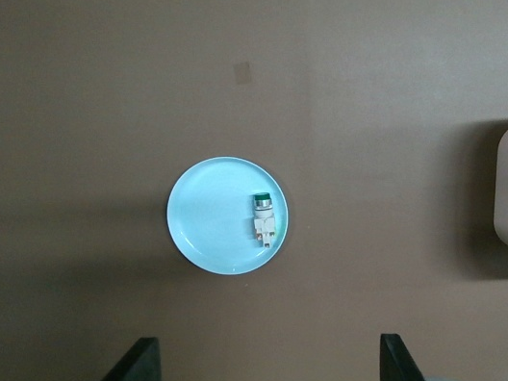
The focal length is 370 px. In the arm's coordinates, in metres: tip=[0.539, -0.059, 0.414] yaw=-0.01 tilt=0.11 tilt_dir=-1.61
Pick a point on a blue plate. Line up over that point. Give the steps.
Blue plate: pixel (210, 213)
Going straight down, the gripper lands at: (289, 188)
Offset right in the image ≈ -0.124 m
Offset up in the image ≈ -0.035 m
Image right, in the arm's axes = (cos(yaw), sin(yaw)) = (cos(-0.01), sin(-0.01)) = (1.000, -0.010)
Image up, in the arm's axes = (-sin(yaw), cos(yaw)) = (0.010, 1.000)
Move = offset right × image right + offset up × image up = -0.124 × (1.000, -0.010) + (-0.035) × (0.010, 1.000) = (-0.124, -0.034) m
New position = tip + move = (0.539, -0.059) + (-0.124, -0.034) = (0.415, -0.093) m
Distance to move = √((-0.124)² + (-0.034)²) = 0.129 m
Lined up before the move (within 0.02 m)? 0.129 ≥ 0.02, so no
